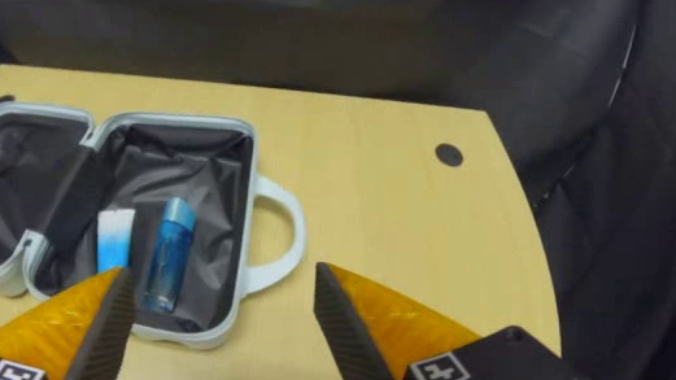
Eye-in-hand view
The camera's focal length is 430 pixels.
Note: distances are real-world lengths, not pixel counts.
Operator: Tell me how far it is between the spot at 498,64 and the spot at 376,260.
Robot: Approximately 50.4 centimeters
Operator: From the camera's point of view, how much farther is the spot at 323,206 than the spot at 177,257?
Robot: Approximately 14.9 centimeters
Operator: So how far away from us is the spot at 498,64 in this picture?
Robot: Approximately 76.4 centimeters
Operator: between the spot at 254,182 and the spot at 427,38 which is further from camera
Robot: The spot at 427,38
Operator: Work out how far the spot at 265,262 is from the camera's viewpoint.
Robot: Approximately 51.1 centimeters
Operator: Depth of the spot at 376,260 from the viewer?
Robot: Approximately 54.4 centimeters
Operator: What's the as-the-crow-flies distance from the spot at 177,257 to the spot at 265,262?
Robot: Approximately 11.2 centimeters
